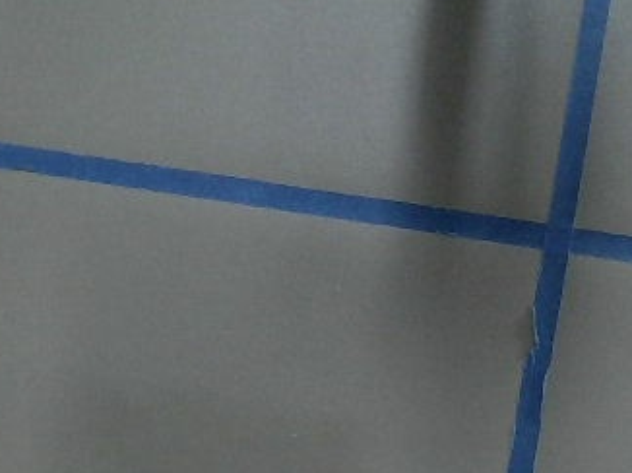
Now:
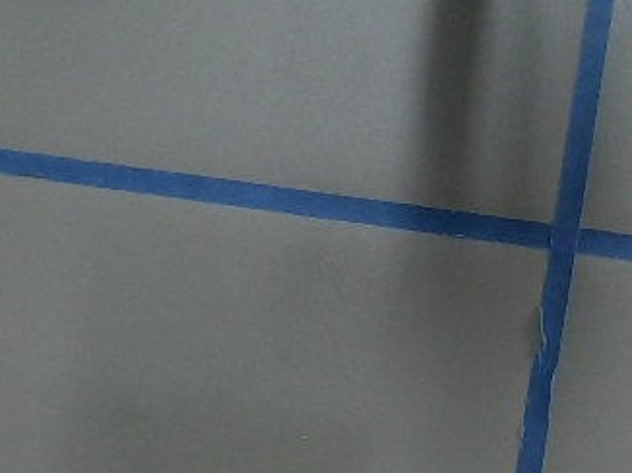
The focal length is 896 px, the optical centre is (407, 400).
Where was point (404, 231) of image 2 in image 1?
[397, 229]
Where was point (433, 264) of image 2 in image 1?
[426, 262]
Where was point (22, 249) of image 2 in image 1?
[13, 243]
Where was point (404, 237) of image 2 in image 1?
[397, 235]
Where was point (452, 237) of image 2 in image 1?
[446, 235]
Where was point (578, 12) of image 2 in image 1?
[574, 11]
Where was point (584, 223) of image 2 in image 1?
[578, 224]
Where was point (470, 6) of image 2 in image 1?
[465, 4]
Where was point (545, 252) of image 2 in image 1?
[539, 252]
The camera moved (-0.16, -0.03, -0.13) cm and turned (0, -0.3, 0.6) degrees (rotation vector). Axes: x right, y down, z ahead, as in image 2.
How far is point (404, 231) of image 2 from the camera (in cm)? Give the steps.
In image 1: (397, 229)
Lens distortion: small
Without the rotation = (397, 229) rotated by (0, 0.3, -0.6) degrees = (400, 229)
Parallax in x = 400 - 404 = -4 px, too small to triangulate
Estimated depth: about 34.5 cm
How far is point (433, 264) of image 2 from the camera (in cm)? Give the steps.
In image 1: (426, 262)
Lens distortion: small
Without the rotation = (426, 262) rotated by (0, 0.3, -0.6) degrees = (429, 262)
Parallax in x = 429 - 433 = -4 px, too small to triangulate
Estimated depth: about 34.5 cm
